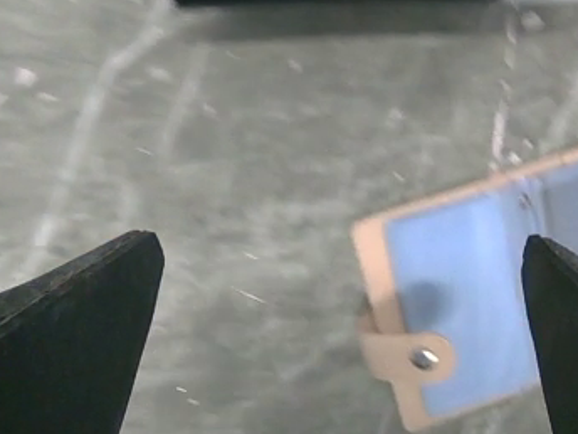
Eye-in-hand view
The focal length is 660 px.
I need to know: is the spot at (318, 172) over 60 cm from the camera? Yes or no? -> no
Between the spot at (224, 29) and the spot at (563, 357), how far is it? No need to be exact. -> approx. 18 cm
Does the gap between the lens and the spot at (224, 29) exceed 50 cm? Yes or no? -> no
Estimate the camera's range to the spot at (429, 36). No need to be exact. -> approx. 27 cm
I'm trying to figure out if the spot at (563, 357) or the spot at (182, 5) is closer to the camera. Which? -> the spot at (563, 357)
Depth of the spot at (141, 182) from the viewer? No need to be exact. -> approx. 27 cm
What's the distance from my viewpoint to the spot at (402, 402)? No need to be exact. -> approx. 30 cm
Estimate the distance that separates the spot at (141, 182) and the spot at (182, 5). No need to be exact. -> approx. 7 cm
